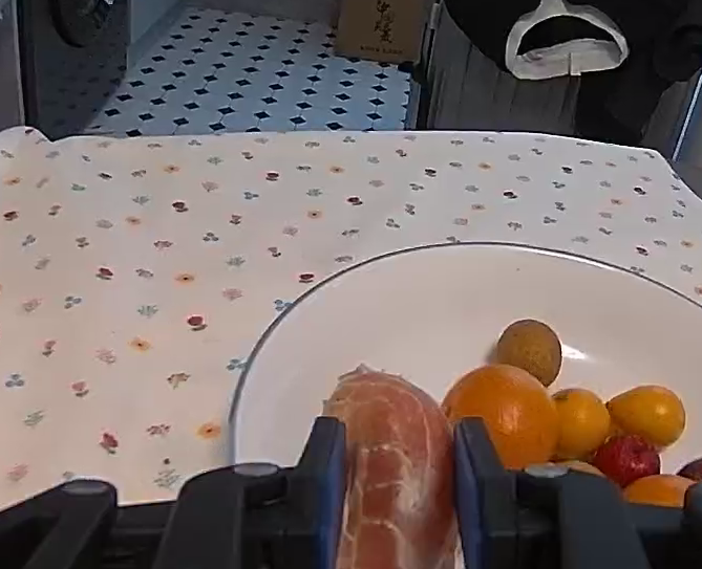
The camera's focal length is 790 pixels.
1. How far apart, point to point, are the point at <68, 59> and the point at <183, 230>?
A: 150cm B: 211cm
A: 150cm
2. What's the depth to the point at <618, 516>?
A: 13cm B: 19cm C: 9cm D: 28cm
C: 9cm
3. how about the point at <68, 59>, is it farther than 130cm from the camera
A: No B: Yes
B: Yes
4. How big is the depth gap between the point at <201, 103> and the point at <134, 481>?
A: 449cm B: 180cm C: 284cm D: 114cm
B: 180cm
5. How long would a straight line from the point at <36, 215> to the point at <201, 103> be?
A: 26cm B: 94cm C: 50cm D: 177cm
D: 177cm
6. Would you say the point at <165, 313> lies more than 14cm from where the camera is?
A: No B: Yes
B: Yes
